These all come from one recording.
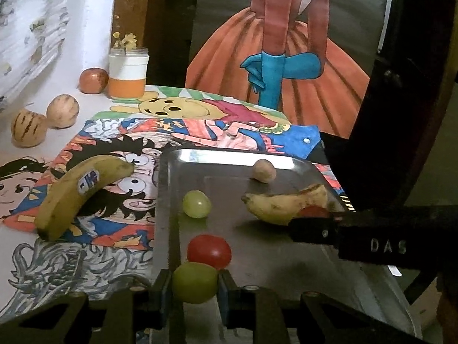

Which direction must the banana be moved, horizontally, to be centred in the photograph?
right
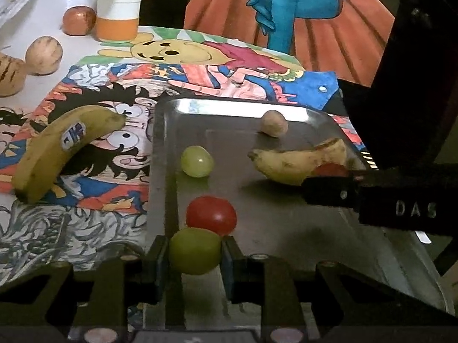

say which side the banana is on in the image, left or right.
left
